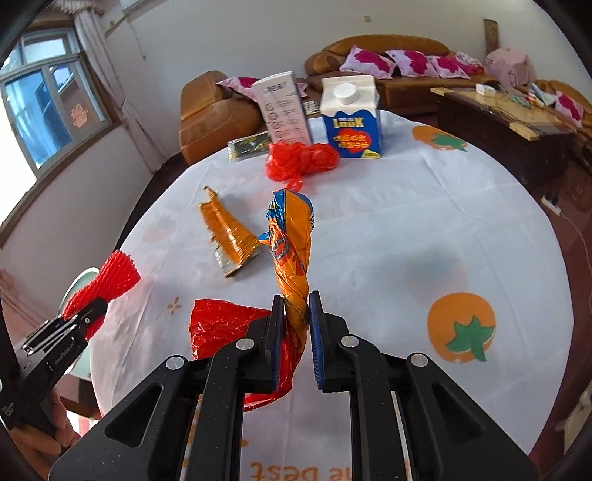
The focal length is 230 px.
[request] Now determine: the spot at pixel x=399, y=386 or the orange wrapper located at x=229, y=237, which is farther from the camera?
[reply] The orange wrapper located at x=229, y=237
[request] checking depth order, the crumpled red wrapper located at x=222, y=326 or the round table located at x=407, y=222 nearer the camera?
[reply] The crumpled red wrapper
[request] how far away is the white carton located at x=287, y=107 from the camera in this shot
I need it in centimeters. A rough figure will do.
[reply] 26 centimeters
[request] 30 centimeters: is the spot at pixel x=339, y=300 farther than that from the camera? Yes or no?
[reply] No
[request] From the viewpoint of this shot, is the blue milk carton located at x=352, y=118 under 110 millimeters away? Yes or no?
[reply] No
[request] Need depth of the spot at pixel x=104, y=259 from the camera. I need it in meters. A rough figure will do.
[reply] 1.24 meters
